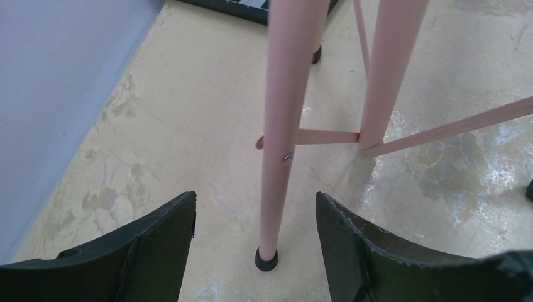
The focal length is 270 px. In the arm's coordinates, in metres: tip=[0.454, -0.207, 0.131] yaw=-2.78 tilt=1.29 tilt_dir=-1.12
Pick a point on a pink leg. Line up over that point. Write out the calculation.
Pink leg: at (400, 14)
Spot straight below the gripper: (297, 230)
Gap right in the image ~ 0.078 m
Gap up in the image ~ 0.056 m
Image right, in the arm's axes = (cos(yaw), sin(yaw)) = (cos(-2.78), sin(-2.78)) = (-0.935, -0.354)
Image up, in the arm's axes = (-sin(yaw), cos(yaw)) = (0.354, -0.935)
Move = gap right * image right + gap up * image up = 0.078 * (-0.935, -0.354) + 0.056 * (0.354, -0.935) = (-0.053, -0.080) m
New position = tip + move = (0.454, -0.207) + (-0.053, -0.080) = (0.401, -0.287) m
Length of the move = sqrt((-0.053)**2 + (-0.080)**2) = 0.096 m
Lined up already (within 0.02 m)? 0.096 >= 0.02, so no
